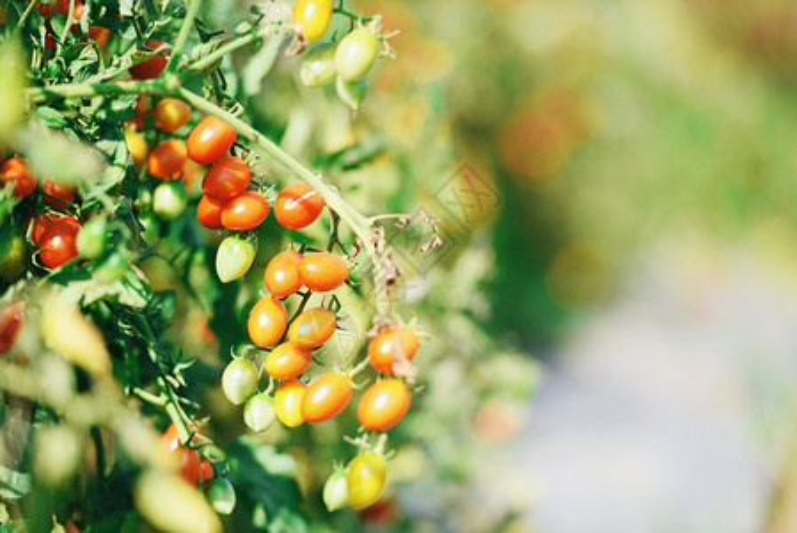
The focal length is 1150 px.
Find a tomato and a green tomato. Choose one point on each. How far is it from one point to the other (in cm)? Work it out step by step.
Tomato: pixel (366, 480), depth ≈ 71.1 cm
Green tomato: pixel (355, 54), depth ≈ 67.4 cm
Difference across the image ≈ 25.6 cm
Depth difference = 71.1 - 67.4 = 3.7 cm
Straight-line distance = sqrt(difference across the image^2 + depth difference^2) = sqrt(25.6^2 + 3.7^2) = 25.9 cm
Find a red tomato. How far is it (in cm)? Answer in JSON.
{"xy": [267, 322], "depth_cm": 69.4}
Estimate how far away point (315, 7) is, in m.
0.675
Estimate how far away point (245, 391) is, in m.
0.703
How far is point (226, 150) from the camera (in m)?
0.690
